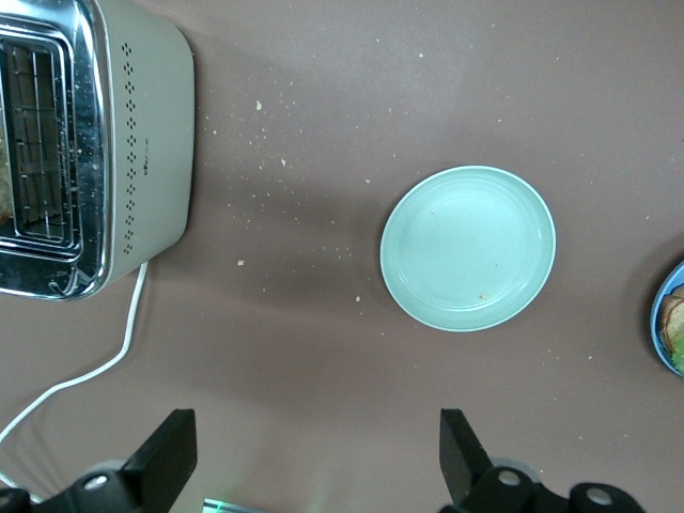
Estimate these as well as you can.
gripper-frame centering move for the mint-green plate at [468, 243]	Right 15.4 cm, up 5.5 cm.
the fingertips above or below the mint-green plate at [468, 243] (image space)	Below.
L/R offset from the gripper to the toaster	Left 16.0 cm.
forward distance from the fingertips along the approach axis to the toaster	13.4 cm.
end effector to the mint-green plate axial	33.0 cm.
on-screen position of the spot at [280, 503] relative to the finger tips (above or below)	Below.
